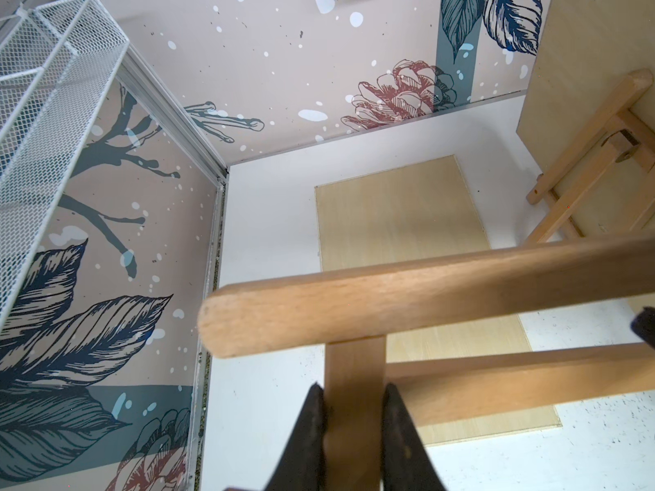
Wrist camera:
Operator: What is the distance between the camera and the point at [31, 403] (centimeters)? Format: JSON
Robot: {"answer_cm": 32.0}
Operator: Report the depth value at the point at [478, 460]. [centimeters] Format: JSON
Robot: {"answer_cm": 34.7}
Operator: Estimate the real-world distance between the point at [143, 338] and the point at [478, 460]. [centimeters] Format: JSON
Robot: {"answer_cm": 50.9}
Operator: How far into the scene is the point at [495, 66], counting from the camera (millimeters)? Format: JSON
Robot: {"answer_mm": 560}
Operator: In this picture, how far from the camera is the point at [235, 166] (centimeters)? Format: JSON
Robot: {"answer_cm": 68.7}
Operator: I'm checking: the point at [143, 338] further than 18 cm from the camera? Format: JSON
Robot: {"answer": true}
